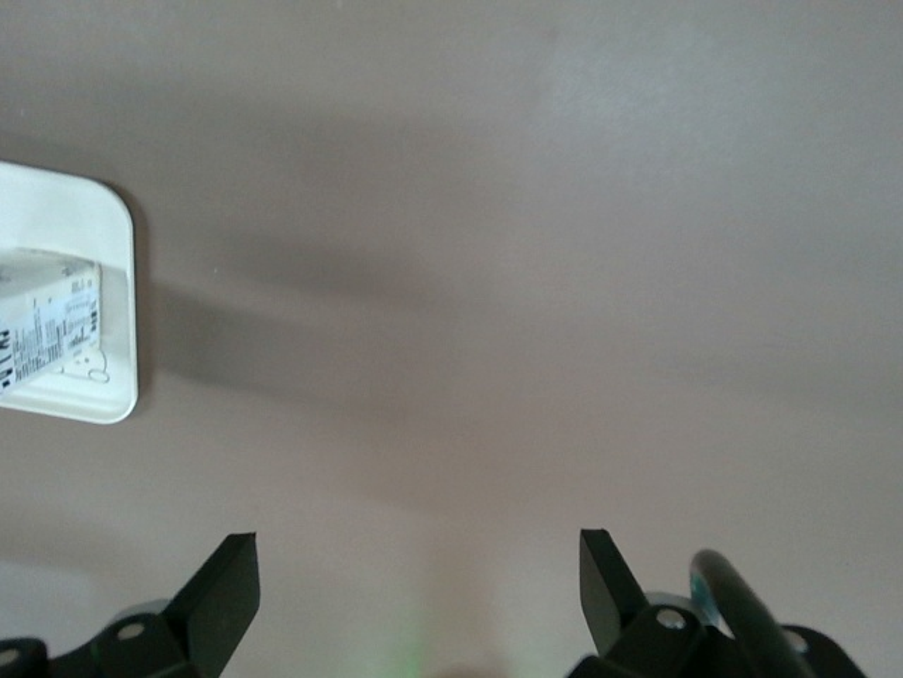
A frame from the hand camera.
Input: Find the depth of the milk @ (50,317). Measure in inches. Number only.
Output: 15.7
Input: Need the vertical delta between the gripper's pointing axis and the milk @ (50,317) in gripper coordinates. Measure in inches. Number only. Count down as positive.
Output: -2.0
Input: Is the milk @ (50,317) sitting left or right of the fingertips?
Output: left
